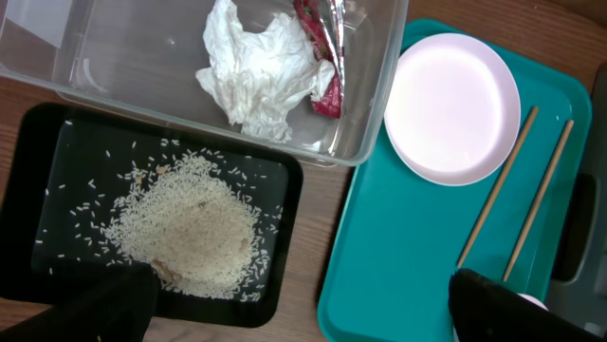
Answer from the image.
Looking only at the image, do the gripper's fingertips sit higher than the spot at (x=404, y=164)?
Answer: No.
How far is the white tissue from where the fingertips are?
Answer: 10.8 in in a straight line.
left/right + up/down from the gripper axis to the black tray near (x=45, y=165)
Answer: Move 10.5 in to the left and 2.4 in down.
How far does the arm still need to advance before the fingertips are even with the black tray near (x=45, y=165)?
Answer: About 8.4 in, forward only.
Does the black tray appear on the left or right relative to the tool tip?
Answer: Left, I think.
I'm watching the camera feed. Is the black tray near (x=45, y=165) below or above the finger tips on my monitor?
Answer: The black tray near (x=45, y=165) appears above the finger tips in the 2D image.
